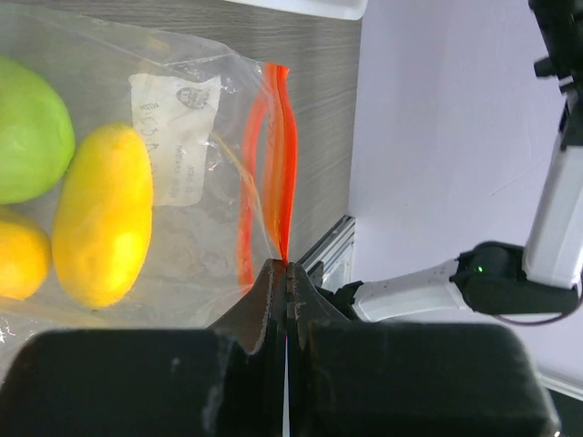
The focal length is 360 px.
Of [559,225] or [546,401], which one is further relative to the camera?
[559,225]

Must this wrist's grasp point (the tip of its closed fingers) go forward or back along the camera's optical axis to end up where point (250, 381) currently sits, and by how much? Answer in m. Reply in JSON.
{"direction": "back", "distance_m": 0.099}

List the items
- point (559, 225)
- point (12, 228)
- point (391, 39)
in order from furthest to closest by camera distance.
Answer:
point (391, 39) → point (559, 225) → point (12, 228)

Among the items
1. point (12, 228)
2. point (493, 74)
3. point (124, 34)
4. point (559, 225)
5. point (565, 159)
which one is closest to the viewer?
point (12, 228)

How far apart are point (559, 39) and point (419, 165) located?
1.607ft

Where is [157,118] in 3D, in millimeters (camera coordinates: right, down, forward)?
(-127, -96, 334)

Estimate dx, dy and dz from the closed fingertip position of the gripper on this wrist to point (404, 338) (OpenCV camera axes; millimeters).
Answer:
(14, -7, -116)

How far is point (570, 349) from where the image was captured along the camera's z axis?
2.652 ft

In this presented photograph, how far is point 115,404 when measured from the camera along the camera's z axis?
30mm

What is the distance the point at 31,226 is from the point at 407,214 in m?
0.78

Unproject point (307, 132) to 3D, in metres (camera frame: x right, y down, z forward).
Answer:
(0.026, -0.151, 0.615)

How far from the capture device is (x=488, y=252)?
489 mm

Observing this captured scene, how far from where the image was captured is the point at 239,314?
8.7cm

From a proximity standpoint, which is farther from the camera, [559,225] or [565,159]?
[559,225]

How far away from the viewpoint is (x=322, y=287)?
0.84 metres

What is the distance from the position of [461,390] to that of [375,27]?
827 mm

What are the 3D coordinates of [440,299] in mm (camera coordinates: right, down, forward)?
(216, 116, 520)

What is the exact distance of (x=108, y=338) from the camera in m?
0.03

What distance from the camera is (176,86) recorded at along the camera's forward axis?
345 mm

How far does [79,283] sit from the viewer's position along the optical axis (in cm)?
24.9

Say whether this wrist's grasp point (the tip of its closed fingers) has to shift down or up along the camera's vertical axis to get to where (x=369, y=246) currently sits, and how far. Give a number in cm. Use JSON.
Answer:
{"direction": "down", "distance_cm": 5.1}

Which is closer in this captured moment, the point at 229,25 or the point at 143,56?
the point at 143,56

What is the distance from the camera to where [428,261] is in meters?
0.89

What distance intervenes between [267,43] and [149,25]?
0.19m

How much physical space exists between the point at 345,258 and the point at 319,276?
167 mm

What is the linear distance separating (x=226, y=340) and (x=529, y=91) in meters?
0.80

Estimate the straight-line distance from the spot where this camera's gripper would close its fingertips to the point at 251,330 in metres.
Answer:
0.07
